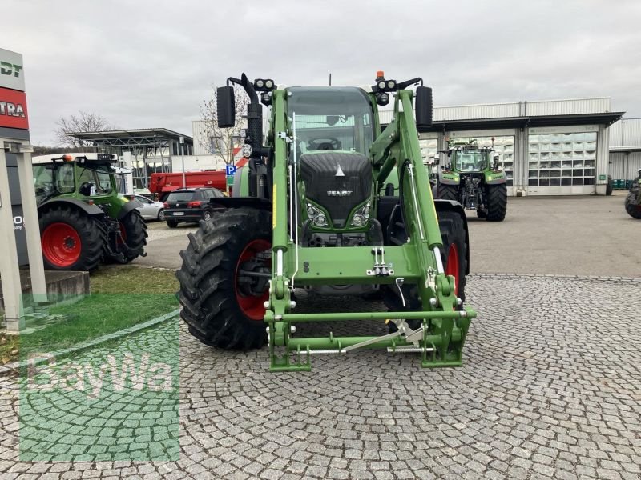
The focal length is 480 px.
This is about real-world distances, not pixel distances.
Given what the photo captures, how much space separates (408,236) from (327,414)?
1.83m

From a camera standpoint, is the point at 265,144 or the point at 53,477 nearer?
the point at 53,477

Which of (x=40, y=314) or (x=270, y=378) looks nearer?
(x=270, y=378)

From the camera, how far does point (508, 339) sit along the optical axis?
4797 mm

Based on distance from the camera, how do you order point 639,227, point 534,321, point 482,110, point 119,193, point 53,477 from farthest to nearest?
1. point 482,110
2. point 639,227
3. point 119,193
4. point 534,321
5. point 53,477

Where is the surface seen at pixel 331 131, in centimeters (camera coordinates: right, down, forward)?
(12, -120, 527)

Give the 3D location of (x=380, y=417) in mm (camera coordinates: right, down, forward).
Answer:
(401, 1191, 3195)

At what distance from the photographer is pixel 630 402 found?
3.41m

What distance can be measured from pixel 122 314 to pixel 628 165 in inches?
2123

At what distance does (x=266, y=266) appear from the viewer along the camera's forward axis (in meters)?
4.46

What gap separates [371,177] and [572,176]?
1345 inches

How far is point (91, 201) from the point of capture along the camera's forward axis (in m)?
9.47

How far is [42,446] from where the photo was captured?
2912 millimetres

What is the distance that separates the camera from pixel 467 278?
789 centimetres

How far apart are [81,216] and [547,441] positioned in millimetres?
8129

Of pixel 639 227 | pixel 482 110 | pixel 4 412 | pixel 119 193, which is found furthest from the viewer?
pixel 482 110

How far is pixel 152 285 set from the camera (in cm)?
764

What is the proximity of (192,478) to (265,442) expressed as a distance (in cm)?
49

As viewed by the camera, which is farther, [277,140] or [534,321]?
[534,321]

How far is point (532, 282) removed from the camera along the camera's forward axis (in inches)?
299

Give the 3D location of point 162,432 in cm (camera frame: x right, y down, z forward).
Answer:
(-101, 123, 304)

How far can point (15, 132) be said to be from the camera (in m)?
5.36

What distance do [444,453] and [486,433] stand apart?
1.27ft
